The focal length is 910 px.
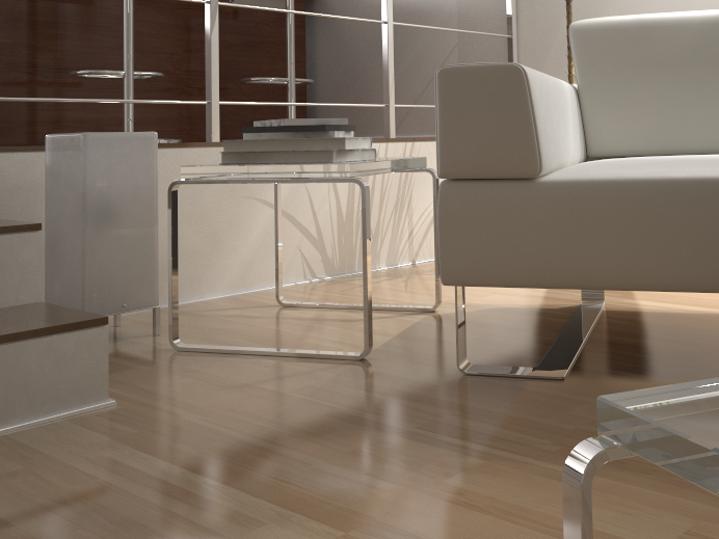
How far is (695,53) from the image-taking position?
2002mm

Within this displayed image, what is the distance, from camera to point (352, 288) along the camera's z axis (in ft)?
9.29

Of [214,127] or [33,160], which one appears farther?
[214,127]

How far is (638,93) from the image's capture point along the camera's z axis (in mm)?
2040

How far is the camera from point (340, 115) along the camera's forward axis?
4.51 m

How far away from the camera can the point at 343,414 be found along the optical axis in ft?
5.14

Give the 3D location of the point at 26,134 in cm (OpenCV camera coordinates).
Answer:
(-130, -53, 360)

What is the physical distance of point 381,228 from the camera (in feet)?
10.5

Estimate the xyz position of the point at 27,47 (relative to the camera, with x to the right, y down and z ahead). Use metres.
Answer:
(-1.30, -0.87, 3.55)

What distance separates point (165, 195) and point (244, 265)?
0.35 m

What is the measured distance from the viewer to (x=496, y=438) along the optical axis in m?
1.42

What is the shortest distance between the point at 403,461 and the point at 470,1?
2907mm

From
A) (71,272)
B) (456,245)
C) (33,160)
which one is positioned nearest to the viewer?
(456,245)

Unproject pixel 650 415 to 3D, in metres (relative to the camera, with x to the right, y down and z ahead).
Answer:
(0.20, 0.10, 0.66)

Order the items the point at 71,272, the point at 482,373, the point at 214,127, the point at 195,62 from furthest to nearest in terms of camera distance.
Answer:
the point at 195,62
the point at 214,127
the point at 71,272
the point at 482,373

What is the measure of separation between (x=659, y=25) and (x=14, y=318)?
4.94 feet

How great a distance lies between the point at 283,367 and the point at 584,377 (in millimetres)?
591

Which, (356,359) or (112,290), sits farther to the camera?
(112,290)

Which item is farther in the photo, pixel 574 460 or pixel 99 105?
pixel 99 105

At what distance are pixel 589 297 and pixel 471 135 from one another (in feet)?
3.28

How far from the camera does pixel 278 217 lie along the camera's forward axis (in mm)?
2539

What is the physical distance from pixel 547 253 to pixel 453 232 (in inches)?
6.6

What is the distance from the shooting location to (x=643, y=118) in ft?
6.67
